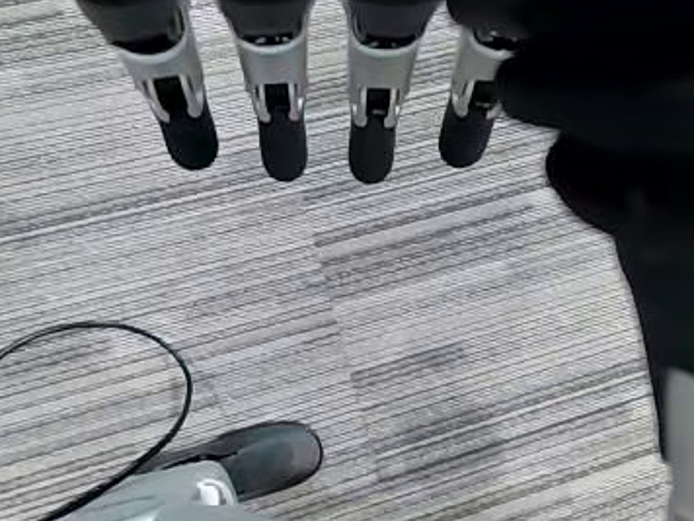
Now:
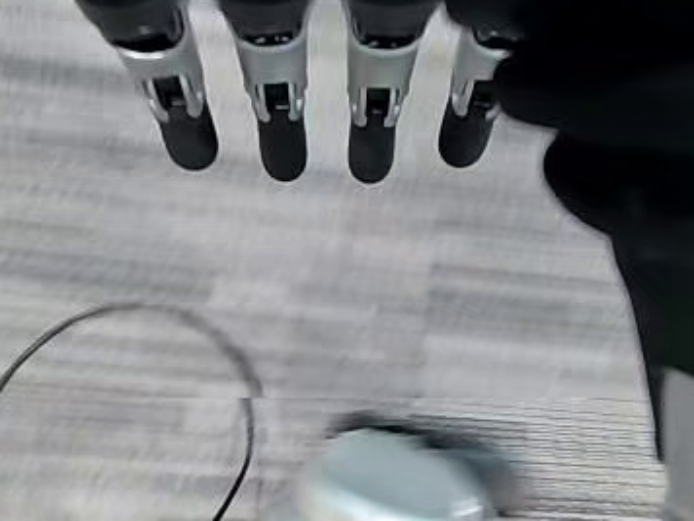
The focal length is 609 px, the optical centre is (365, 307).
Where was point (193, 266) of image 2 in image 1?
[83, 345]
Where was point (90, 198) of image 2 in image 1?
out of view
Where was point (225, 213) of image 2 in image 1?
[95, 282]
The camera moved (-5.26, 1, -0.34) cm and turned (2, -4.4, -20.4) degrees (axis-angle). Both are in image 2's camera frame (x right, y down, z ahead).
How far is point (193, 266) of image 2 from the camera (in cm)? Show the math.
In image 1: (83, 345)
Lens distortion: small
Without the rotation = (83, 345) rotated by (-2, 4.4, 20.4) degrees = (138, 275)
Shift in x = 138 - 193 = -55 px
Pixels from centre = 138 - 365 = -227 px
Depth = (focal length · move right - pixels from centre · move ahead) / shift = (609 · (-5.26) - (-227) · (-0.34)) / (-55) = (-3203.34 - 77.18) / (-55) = -3280.52 / (-55) = 59.6 cm
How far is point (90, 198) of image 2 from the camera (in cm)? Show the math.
In image 1: out of view, so can't triangulate
Depth ≈ 59.7 cm
